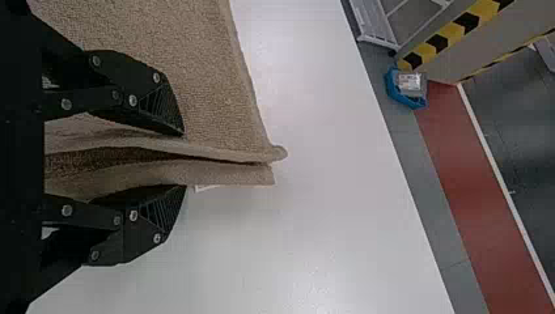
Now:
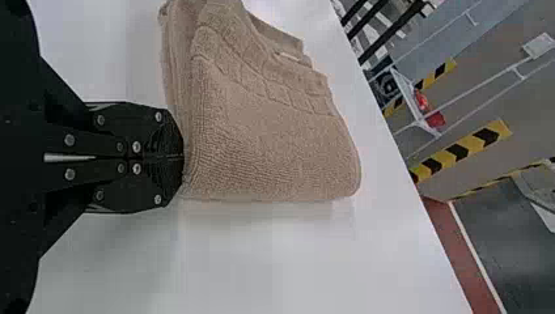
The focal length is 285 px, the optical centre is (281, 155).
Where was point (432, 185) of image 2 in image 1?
[438, 66]
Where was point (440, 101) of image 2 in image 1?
out of view
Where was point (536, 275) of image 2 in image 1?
[542, 148]
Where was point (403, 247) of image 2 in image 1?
[318, 89]
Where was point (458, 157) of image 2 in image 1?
[467, 29]
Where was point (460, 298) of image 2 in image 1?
[382, 136]
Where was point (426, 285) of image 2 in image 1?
[339, 123]
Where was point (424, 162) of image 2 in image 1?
[429, 40]
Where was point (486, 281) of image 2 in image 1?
[487, 158]
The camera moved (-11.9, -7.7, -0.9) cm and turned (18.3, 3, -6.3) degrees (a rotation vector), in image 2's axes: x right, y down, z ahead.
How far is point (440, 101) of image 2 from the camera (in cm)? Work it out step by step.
Same point in image 1: out of view, so can't triangulate
Depth ≈ 211.5 cm
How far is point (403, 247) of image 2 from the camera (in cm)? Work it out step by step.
Same point in image 1: (318, 89)
Lens distortion: small
Corrected for the turn = (318, 89) rotated by (-18.3, -3, 6.3) degrees = (304, 185)
Disparity in x = 304 − 403 = -99 px
Pixels from centre = 304 − 281 = 23 px
Depth = (focal length × move right − pixels from centre × move ahead) ÷ disparity = (285 × (-11.9) − 23 × (-0.9)) ÷ (-99) = (-3391.5 − (-20.7)) ÷ (-99) = -3370.8 ÷ (-99) = 34.0 cm
